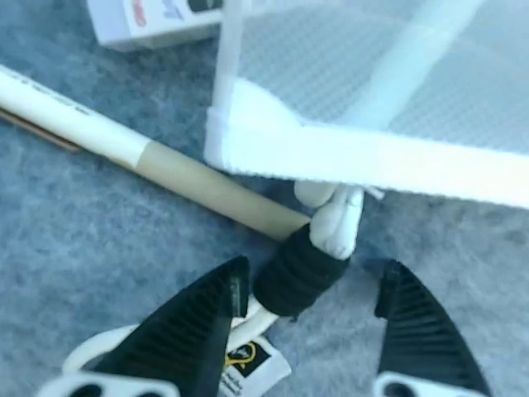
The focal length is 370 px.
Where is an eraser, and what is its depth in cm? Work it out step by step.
Position in the image: (153, 21)
Edges: (92, 25), (217, 25)
Size in the image = 217 − 92 = 125 px
Real size ≈ 3.0 cm
Depth = focal length × real size ÷ size in the image = 370 × 3.0 ÷ 125 = 8.9 cm
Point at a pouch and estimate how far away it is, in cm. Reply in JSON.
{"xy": [372, 99], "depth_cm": 10.6}
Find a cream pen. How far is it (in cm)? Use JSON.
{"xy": [165, 161], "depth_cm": 10.8}
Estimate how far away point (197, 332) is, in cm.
9.2
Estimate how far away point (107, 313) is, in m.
0.131
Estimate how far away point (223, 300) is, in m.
0.103
